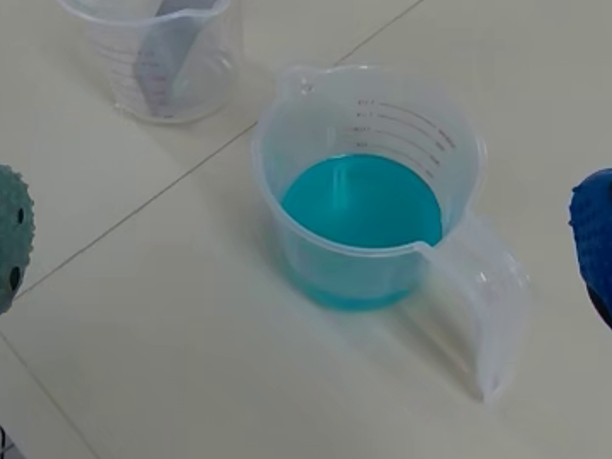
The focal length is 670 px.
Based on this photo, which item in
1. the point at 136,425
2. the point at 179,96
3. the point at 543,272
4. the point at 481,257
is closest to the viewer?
the point at 481,257

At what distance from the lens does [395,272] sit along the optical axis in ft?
0.888

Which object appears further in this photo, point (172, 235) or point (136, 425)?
point (172, 235)

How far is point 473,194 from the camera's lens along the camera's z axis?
258 millimetres

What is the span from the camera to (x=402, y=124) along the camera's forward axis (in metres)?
0.308

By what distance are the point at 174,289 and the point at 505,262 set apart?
16.6 centimetres

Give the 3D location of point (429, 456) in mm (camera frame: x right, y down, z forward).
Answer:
(54, 98, 294)

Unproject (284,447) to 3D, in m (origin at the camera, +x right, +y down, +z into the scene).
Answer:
(-0.009, 0.094, 0.298)

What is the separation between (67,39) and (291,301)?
0.229 m

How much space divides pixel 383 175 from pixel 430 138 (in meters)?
0.039

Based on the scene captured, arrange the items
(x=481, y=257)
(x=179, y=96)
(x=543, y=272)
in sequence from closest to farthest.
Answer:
(x=481, y=257) < (x=543, y=272) < (x=179, y=96)

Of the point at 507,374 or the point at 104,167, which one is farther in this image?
the point at 104,167

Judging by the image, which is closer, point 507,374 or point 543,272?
point 507,374

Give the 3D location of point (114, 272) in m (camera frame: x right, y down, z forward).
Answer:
(-0.094, 0.021, 0.341)

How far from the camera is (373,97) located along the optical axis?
301mm

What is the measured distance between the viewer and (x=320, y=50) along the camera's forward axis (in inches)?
16.21

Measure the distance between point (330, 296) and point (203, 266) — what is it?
71mm

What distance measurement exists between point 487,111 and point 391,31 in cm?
8.4

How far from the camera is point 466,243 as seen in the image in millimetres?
252

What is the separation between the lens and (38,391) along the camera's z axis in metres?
0.313

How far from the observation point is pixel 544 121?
381 mm

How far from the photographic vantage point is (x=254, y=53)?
41.2cm

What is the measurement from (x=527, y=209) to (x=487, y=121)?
6.2 centimetres
